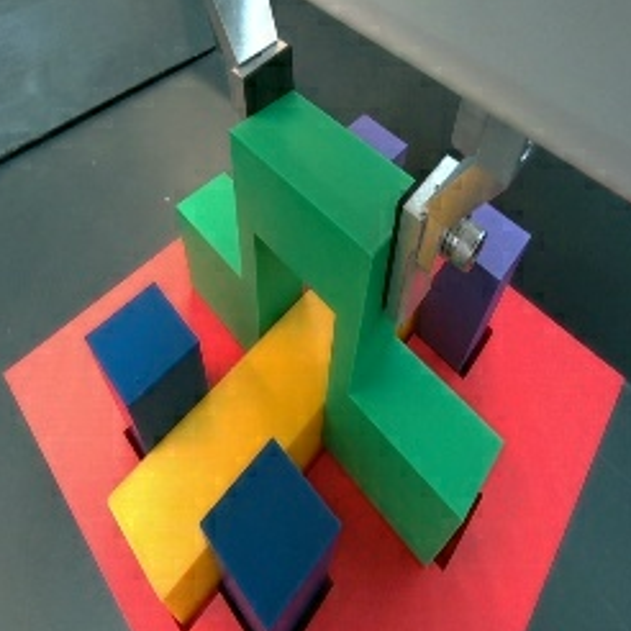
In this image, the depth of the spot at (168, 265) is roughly 23 cm.
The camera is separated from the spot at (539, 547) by 17 cm.
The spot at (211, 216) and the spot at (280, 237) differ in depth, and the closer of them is the spot at (280, 237).
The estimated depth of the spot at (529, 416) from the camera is 20 cm.
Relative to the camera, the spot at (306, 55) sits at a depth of 38 cm.
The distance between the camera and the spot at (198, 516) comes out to 14 cm.
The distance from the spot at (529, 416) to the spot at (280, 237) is 15 cm.
